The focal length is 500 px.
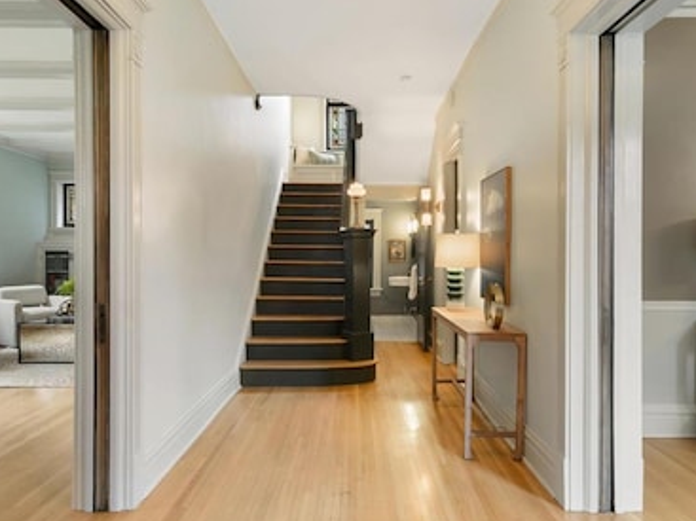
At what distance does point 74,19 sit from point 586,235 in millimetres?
2588

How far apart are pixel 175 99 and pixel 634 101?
2504 millimetres

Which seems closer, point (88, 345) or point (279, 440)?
point (88, 345)

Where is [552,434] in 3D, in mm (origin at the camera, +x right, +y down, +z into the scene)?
(1063, 898, 2560)

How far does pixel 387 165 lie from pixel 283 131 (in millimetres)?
1816

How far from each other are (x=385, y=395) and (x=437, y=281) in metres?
1.87

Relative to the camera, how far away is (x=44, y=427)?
145 inches

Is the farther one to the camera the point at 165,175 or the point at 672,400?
the point at 672,400

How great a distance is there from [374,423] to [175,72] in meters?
2.72

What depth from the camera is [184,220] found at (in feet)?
10.6

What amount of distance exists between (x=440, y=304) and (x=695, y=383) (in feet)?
8.87

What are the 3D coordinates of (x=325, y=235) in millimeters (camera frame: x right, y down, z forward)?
(-302, -350, 6890)

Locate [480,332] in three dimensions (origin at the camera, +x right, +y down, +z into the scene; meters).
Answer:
(0.82, 0.44, 3.04)

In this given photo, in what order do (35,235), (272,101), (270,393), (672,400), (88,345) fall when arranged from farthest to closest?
(35,235), (272,101), (270,393), (672,400), (88,345)

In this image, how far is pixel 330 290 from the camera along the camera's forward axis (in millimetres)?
5939

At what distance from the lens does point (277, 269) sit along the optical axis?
629cm

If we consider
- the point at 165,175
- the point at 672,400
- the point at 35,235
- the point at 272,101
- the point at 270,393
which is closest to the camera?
the point at 165,175

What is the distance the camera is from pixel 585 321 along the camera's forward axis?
2349 millimetres

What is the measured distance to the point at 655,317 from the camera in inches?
134

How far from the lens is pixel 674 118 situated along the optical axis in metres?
3.35

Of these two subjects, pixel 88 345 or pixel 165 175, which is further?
pixel 165 175

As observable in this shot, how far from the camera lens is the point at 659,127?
3.36 meters

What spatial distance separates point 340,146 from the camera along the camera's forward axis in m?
11.5
